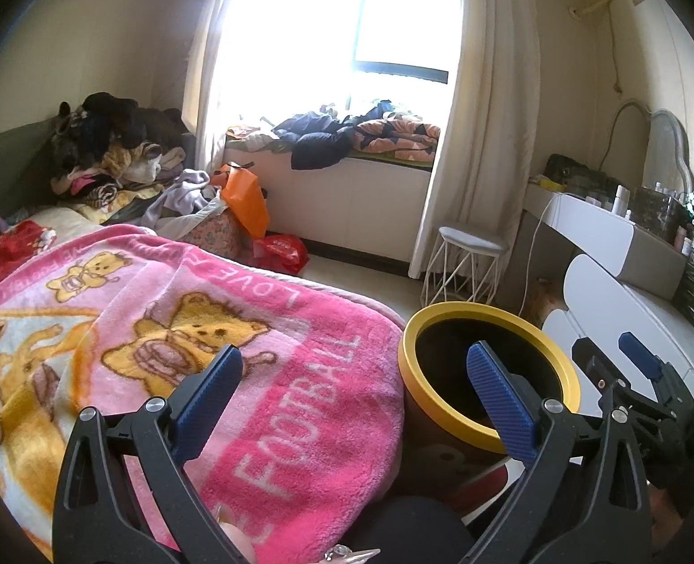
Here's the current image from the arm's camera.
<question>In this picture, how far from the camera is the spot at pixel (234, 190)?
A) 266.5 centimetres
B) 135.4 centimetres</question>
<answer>B) 135.4 centimetres</answer>
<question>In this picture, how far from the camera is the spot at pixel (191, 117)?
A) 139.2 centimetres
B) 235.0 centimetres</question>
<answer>A) 139.2 centimetres</answer>
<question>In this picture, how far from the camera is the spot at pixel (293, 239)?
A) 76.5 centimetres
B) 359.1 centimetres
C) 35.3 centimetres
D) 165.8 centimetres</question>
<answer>D) 165.8 centimetres</answer>
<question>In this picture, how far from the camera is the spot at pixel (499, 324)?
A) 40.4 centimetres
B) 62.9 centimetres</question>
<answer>A) 40.4 centimetres</answer>
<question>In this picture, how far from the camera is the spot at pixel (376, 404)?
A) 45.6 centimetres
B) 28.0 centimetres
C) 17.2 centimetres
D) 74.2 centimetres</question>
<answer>B) 28.0 centimetres</answer>
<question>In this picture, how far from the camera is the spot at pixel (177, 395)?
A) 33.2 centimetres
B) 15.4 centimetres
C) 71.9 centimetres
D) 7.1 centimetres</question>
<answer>D) 7.1 centimetres</answer>
